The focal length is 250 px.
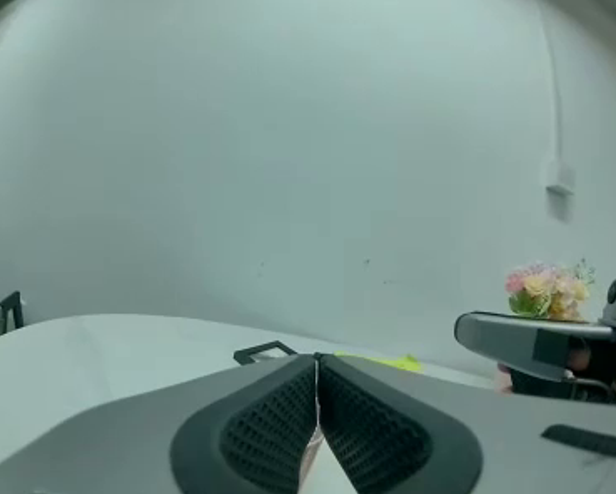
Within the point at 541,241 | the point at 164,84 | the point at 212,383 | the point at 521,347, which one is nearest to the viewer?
the point at 212,383

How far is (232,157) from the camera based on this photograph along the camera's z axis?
62.9 centimetres

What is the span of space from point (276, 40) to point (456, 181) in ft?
2.15

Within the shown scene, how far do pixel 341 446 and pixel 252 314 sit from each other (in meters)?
0.58

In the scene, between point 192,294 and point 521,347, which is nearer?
point 521,347

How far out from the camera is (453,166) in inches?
23.21

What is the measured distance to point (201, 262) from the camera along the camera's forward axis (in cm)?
64.3

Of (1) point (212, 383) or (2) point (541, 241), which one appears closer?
(1) point (212, 383)

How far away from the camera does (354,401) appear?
8.4 cm

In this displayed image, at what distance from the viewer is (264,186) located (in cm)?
62.4

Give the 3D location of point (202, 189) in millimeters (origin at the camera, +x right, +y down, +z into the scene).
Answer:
(-282, -152, 638)

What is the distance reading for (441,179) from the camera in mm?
593

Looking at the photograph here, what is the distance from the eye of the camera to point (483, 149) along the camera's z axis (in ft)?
1.91

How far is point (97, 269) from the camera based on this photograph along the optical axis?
67.7 cm

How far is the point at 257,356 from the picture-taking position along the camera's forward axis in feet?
1.50

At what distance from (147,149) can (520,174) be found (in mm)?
1096

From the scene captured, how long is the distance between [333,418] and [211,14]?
1058 mm

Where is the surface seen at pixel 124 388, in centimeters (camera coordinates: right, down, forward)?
(-25.3, 19.7, 28.3)

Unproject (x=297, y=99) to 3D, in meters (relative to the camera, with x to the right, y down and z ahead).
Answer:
(-0.029, -0.395, 0.611)

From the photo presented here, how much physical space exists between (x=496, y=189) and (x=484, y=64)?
41.1 centimetres

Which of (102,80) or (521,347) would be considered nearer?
(521,347)

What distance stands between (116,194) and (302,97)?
24.72 inches

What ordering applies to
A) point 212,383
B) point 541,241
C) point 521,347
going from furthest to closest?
point 541,241 > point 521,347 > point 212,383
